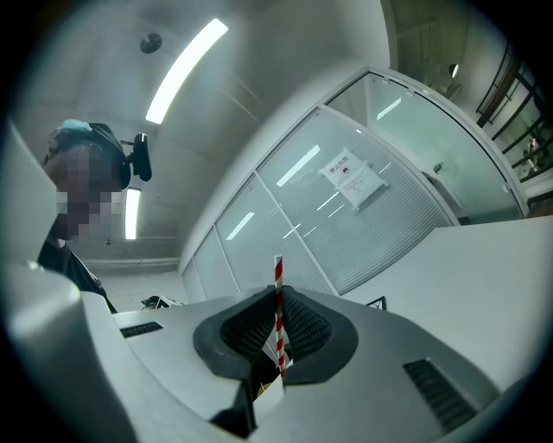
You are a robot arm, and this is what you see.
the thin red-and-white striped straw z distance from camera: 0.10 meters
